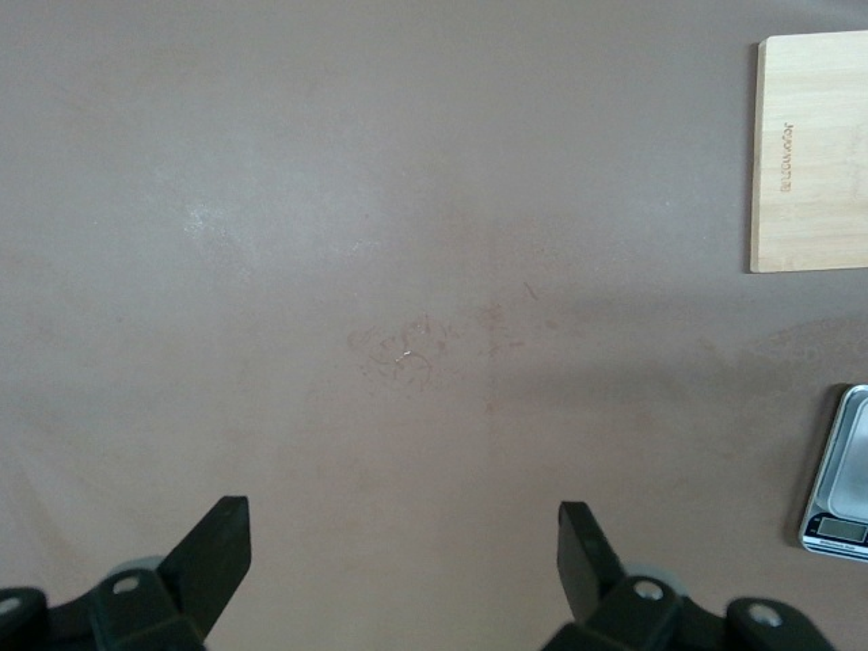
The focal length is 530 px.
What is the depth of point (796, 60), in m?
0.536
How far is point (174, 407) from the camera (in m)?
0.609
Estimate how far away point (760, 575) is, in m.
0.635
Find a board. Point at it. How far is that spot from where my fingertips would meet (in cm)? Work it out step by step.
Where the fingertips would meet: at (405, 530), depth ~ 16.4 cm
Board: at (809, 216), depth ~ 55.9 cm
Forward = object depth - fingertip depth = 55.9 - 16.4 = 39.5 cm
Right of the fingertips ~ 40.8 cm
Down from the fingertips ~ -18.6 cm
Straight-line distance = sqrt(forward**2 + right**2 + down**2) = sqrt(39.5**2 + 40.8**2 + (-18.6)**2) = 59.8 cm
